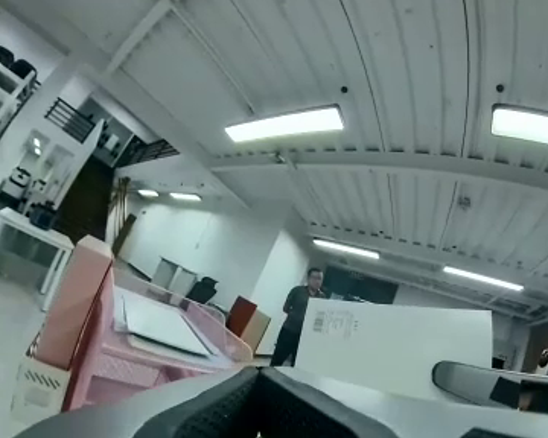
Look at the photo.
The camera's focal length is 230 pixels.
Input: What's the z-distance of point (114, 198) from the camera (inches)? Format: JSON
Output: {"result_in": 192.5}
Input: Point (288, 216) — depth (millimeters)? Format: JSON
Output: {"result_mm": 4072}
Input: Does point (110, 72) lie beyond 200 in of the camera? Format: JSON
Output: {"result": false}
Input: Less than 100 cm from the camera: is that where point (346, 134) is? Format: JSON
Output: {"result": false}
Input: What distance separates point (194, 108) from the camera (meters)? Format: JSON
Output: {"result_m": 2.739}
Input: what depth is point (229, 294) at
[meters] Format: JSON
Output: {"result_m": 3.703}
